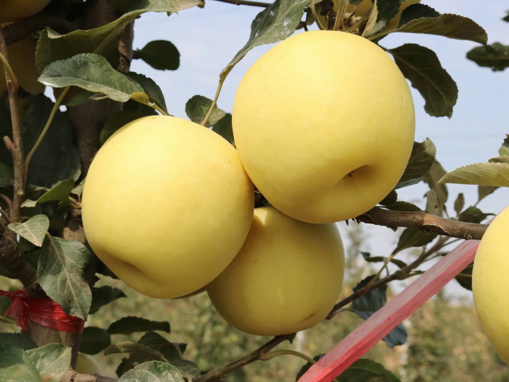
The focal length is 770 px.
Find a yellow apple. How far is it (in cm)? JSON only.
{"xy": [324, 125], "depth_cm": 32.0}
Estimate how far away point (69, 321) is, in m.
0.41
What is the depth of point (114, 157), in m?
0.35
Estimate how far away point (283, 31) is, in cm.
34.8
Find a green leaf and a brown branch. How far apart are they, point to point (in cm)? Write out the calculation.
Green leaf: at (90, 77), depth ≈ 36.4 cm
Brown branch: at (424, 223), depth ≈ 34.8 cm
Gap across the image ≈ 16.8 cm
Depth gap = 36.4 - 34.8 = 1.6 cm
Total distance = √(gap across the image² + depth gap²) = √(16.8² + 1.6²) = 16.9 cm
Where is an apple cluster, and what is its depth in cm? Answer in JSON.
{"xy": [290, 157], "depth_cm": 32.7}
